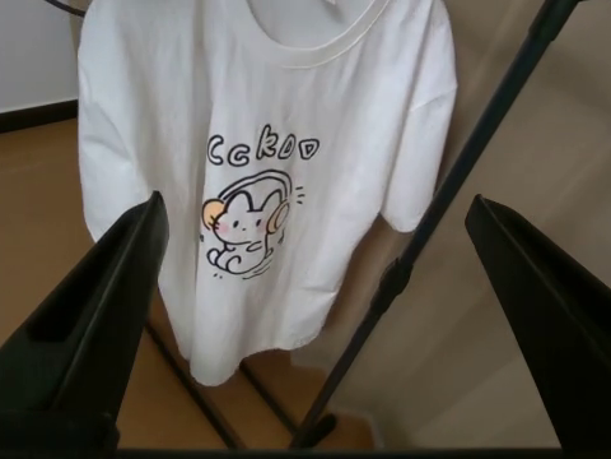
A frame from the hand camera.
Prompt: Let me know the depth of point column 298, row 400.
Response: About 1.20 m from the camera.

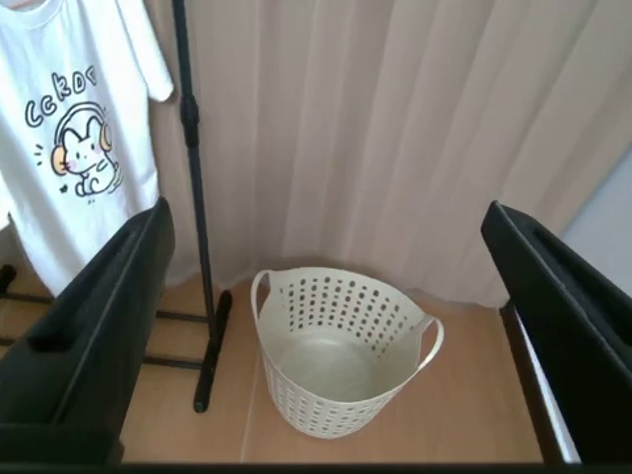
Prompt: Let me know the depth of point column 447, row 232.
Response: About 1.24 m from the camera.

